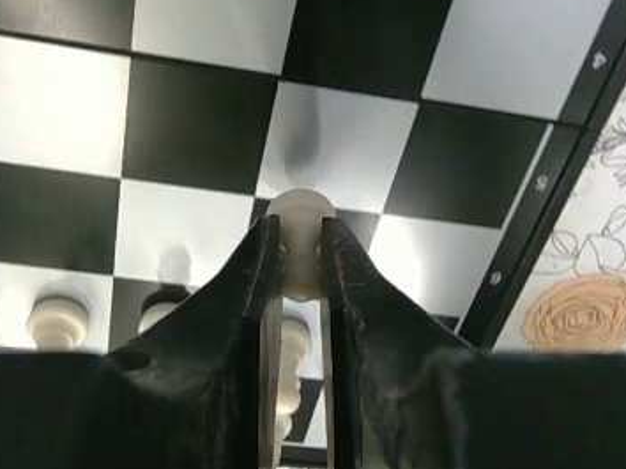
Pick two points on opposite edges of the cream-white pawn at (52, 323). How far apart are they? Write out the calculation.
True size ≈ 1.5 cm
Edge pixels: (27, 323), (89, 323)
Size in the image = 89 − 27 = 62 px
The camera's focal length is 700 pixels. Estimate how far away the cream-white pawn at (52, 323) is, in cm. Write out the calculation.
Distance = focal length × true size / size in the image = 700 × 1.5 / 62 = 16.9 cm
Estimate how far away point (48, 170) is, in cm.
15.9
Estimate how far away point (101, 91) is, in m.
0.149
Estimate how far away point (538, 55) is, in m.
0.149
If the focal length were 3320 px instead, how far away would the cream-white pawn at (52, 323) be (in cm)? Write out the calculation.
Distance = focal length × true size / size in the image = 3320 × 1.5 / 62 = 80.3 cm
